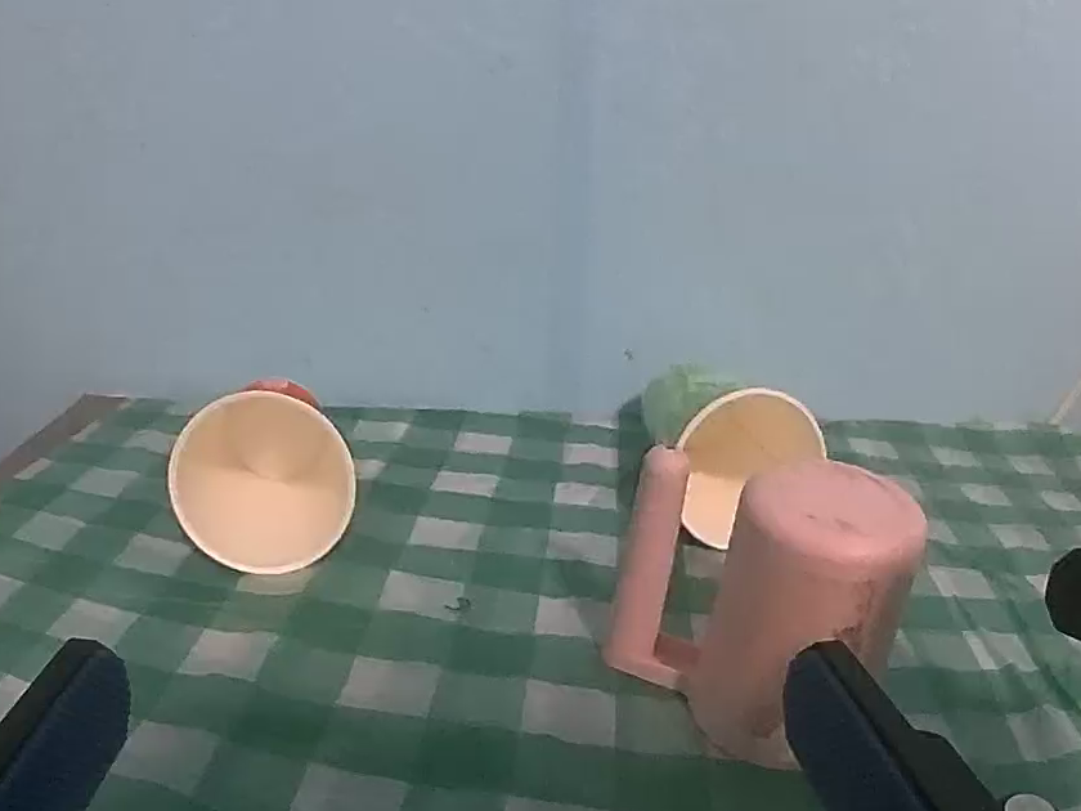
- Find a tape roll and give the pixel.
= not visible
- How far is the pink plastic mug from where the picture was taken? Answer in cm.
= 22.4
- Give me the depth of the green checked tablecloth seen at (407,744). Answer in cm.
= 26.6
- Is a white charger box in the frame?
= no
